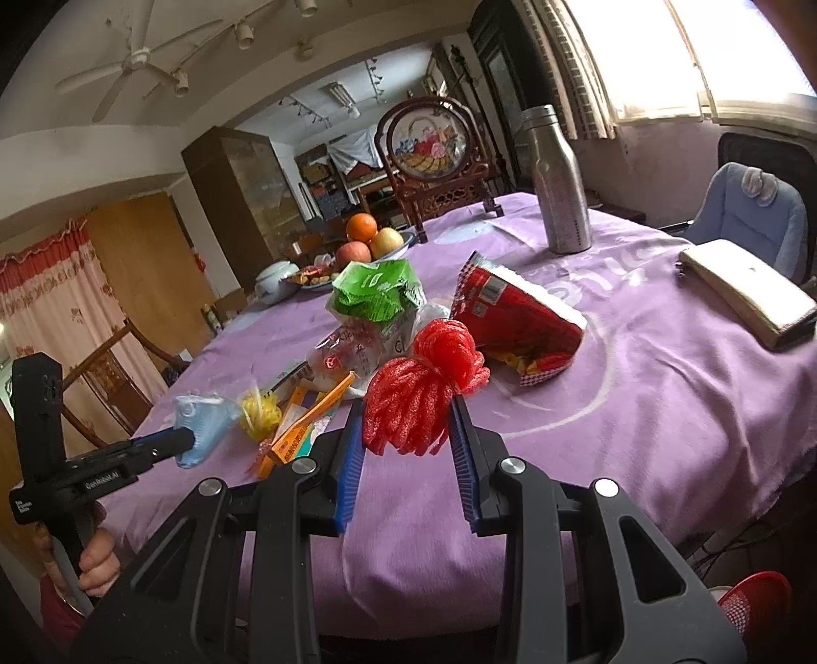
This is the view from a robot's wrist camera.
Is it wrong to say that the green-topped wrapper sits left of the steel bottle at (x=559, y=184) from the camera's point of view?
No

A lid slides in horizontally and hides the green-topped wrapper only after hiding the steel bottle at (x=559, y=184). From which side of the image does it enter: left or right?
Right

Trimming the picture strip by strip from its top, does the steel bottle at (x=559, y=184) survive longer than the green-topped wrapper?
No

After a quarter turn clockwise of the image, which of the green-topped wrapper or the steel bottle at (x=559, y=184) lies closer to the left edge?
The green-topped wrapper

